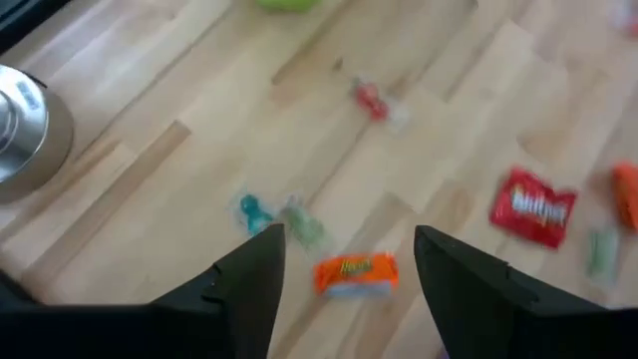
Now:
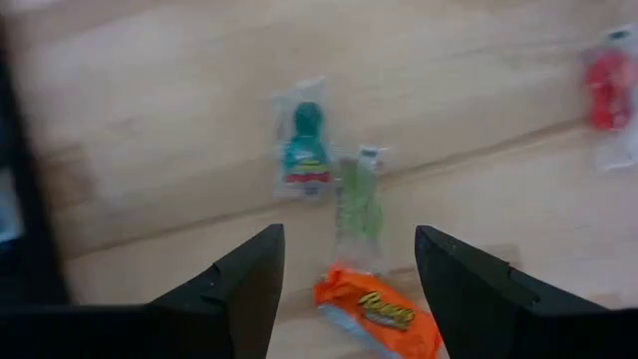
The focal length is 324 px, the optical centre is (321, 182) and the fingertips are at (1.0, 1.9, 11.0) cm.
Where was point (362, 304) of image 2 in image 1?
[343, 271]
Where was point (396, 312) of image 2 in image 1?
[361, 263]
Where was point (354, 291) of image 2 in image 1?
[335, 269]
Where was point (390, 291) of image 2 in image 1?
[351, 255]
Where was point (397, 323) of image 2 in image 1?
[365, 269]
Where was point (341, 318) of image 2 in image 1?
[338, 288]
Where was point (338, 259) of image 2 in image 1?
[316, 261]
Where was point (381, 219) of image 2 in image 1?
[321, 224]
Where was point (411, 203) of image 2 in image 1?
[331, 208]
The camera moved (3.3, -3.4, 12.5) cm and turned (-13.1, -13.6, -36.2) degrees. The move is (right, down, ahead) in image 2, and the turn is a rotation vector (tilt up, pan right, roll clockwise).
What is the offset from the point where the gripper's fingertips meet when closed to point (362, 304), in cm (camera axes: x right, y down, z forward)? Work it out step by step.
Match in image 1: (343, 271)
Lens distortion: small
With the camera's turn undone = (343, 271) rotated by (13.1, 13.6, 36.2) degrees = (381, 220)
Disparity in y = 220 − 304 = -84 px
Pixels from centre = 220 − 182 = 38 px
Depth = (focal length × move down − pixels from centre × move ahead) / disparity = (324 × (-3.4) − 38 × 12.5) / (-84) = (-1101.6 − 475) / (-84) = -1576.6 / (-84) = 18.8 cm
Right of the camera = (x − centre x) × depth / focal length = (362 − 321) × 18.8 / 324 = 2.4 cm
Down from the camera = (y − centre y) × depth / focal length = (304 − 182) × 18.8 / 324 = 7.1 cm
From the fingertips = (right, down, depth) − fingertips = (2.4, 7.1, 18.8) − (1.0, 1.9, 11.0) = (1.4, 5.2, 7.8) cm
Would closing now pinch that exact spot? no
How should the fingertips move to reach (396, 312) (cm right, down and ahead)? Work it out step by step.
Match in image 1: (361, 263)
Lens distortion: small
With the camera's turn undone = (361, 263) rotated by (13.1, 13.6, 36.2) degrees = (400, 225)
Disparity in y = 225 − 312 = -87 px
Pixels from centre = 225 − 182 = 43 px
Depth = (focal length × move down − pixels from centre × move ahead) / disparity = (324 × (-3.4) − 43 × 12.5) / (-87) = (-1101.6 − 537.5) / (-87) = -1639.1 / (-87) = 18.8 cm
Right of the camera = (x − centre x) × depth / focal length = (396 − 321) × 18.8 / 324 = 4.4 cm
Down from the camera = (y − centre y) × depth / focal length = (312 − 182) × 18.8 / 324 = 7.5 cm
From the fingertips = (right, down, depth) − fingertips = (4.4, 7.5, 18.8) − (1.0, 1.9, 11.0) = (3.4, 5.6, 7.8) cm
Would closing now pinch that exact spot? no
